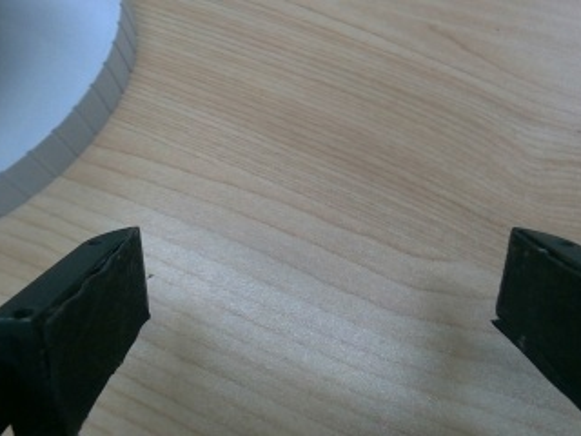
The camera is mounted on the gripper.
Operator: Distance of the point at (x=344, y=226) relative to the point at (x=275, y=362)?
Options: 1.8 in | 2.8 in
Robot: 1.8 in
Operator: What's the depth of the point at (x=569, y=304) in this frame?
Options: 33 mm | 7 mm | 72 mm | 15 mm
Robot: 72 mm
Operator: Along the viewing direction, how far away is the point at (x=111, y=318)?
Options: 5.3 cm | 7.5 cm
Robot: 7.5 cm
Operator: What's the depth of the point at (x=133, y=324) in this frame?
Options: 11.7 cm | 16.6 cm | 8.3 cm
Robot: 8.3 cm
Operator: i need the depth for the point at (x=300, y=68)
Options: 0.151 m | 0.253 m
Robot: 0.151 m
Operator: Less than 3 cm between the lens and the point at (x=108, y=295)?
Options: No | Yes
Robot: No
